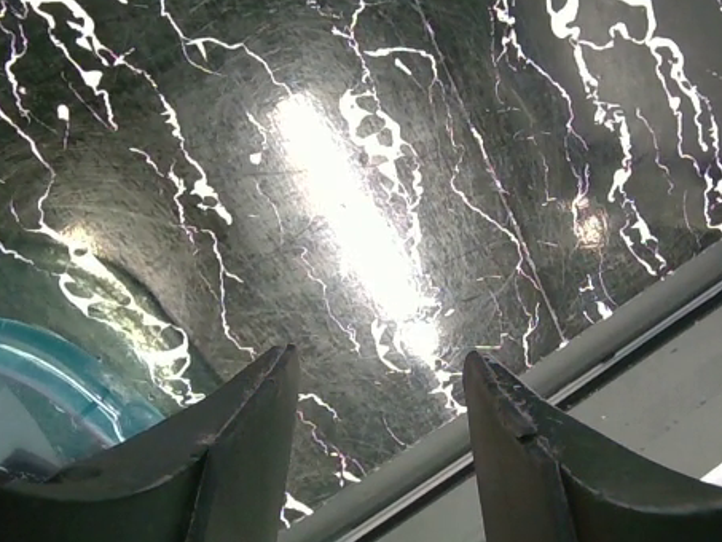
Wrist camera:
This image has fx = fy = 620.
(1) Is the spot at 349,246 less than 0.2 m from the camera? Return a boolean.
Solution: False
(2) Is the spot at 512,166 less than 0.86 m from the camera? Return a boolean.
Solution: True
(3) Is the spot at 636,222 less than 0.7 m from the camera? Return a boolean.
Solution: True
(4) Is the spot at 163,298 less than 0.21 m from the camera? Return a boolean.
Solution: False
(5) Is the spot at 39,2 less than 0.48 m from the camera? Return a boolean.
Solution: True
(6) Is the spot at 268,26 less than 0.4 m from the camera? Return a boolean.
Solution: True
